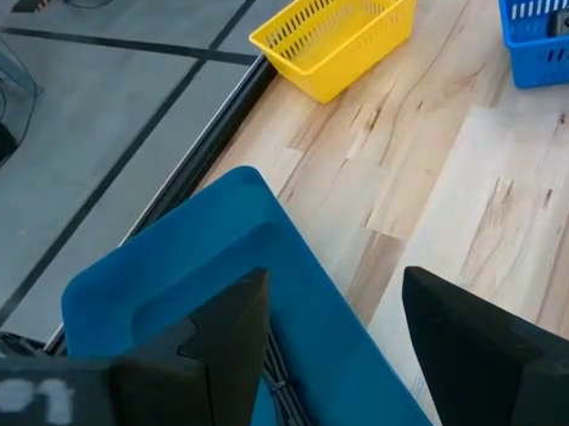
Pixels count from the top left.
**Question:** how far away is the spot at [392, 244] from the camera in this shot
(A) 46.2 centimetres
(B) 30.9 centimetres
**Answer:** B

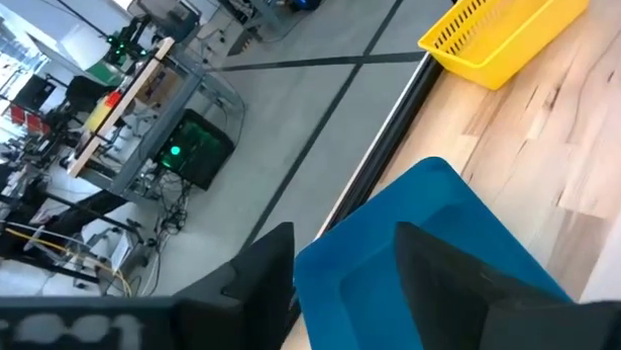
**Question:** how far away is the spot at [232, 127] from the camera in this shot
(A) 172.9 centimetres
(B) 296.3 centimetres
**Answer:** B

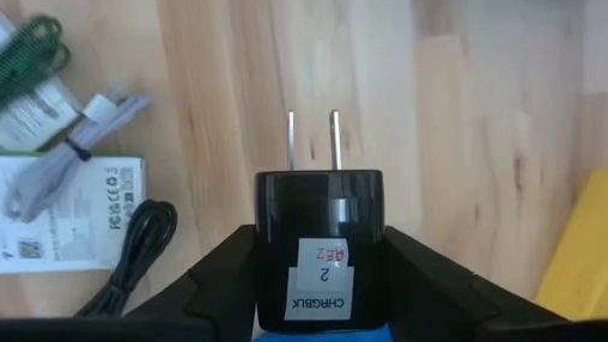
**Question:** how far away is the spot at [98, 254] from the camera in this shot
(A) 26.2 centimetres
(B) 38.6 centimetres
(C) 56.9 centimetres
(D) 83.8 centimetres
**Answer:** A

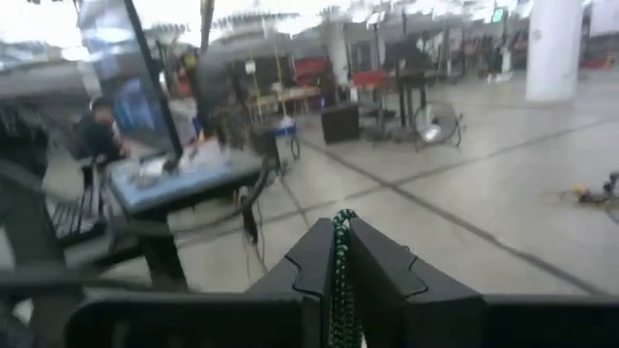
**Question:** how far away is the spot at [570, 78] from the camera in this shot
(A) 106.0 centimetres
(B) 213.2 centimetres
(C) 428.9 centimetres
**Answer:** C

